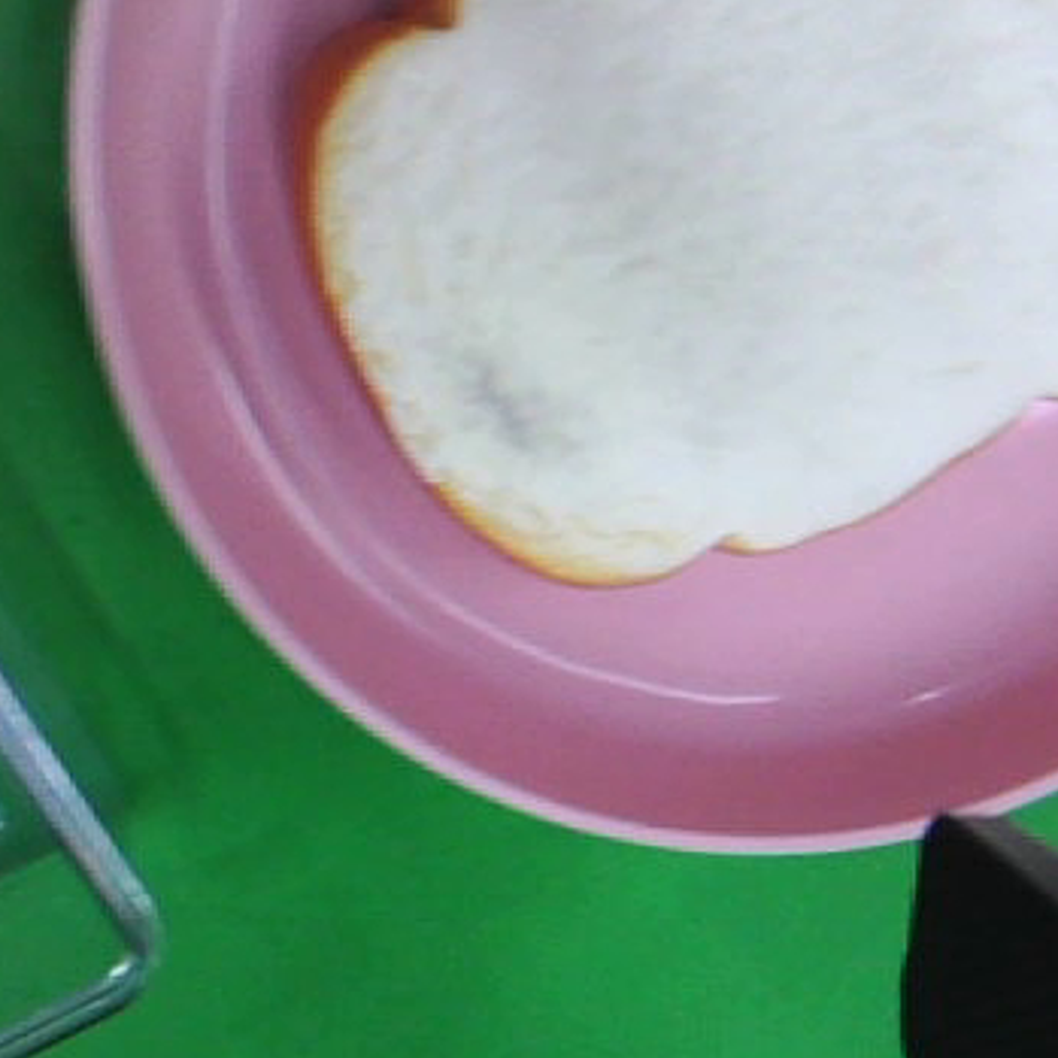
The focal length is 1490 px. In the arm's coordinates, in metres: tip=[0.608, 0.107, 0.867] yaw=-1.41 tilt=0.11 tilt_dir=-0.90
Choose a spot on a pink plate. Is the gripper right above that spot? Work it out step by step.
Pink plate: at (998, 635)
Going straight down, the gripper lands at: (326, 503)
Gap right in the image: about 0.117 m
Gap up in the image: about -0.026 m
Image right, in the arm's axes = (cos(yaw), sin(yaw)) = (cos(-1.41), sin(-1.41)) = (0.160, -0.987)
Image up, in the arm's axes = (-sin(yaw), cos(yaw)) = (0.987, 0.160)
Move = gap right * image right + gap up * image up = 0.117 * (0.160, -0.987) + (-0.026) * (0.987, 0.160) = (-0.007, -0.120) m
New position = tip + move = (0.608, 0.107) + (-0.007, -0.120) = (0.601, -0.013) m
Distance to move = sqrt((-0.007)^2 + (-0.120)^2) = 0.120 m
Lined up (within 0.02 m)? 0.120 >= 0.02, so no
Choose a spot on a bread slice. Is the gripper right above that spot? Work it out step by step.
Bread slice: at (729, 192)
Going straight down, the gripper lands at: (326, 503)
Gap right in the image: about 0.057 m
Gap up in the image: about 0.050 m
Image right, in the arm's axes = (cos(yaw), sin(yaw)) = (cos(-1.41), sin(-1.41)) = (0.160, -0.987)
Image up, in the arm's axes = (-sin(yaw), cos(yaw)) = (0.987, 0.160)
Move = gap right * image right + gap up * image up = 0.057 * (0.160, -0.987) + 0.050 * (0.987, 0.160) = (0.058, -0.048) m
New position = tip + move = (0.608, 0.107) + (0.058, -0.048) = (0.666, 0.059) m
Distance to move = sqrt(0.058^2 + (-0.048)^2) = 0.075 m
Lined up (within 0.02 m)? 0.075 >= 0.02, so no
